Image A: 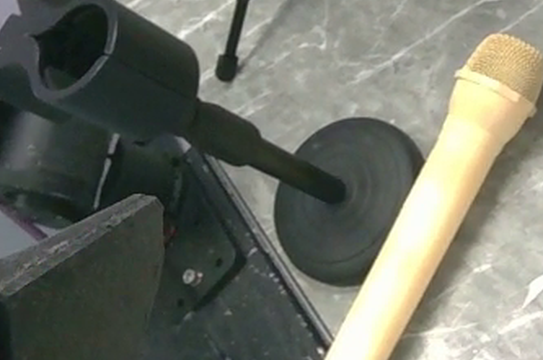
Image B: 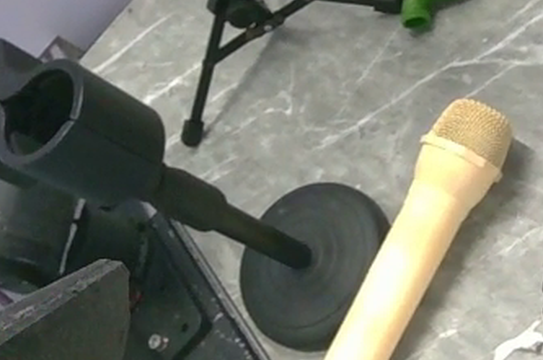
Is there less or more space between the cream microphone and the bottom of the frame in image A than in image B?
More

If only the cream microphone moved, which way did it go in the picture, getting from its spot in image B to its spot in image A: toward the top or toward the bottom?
Toward the top

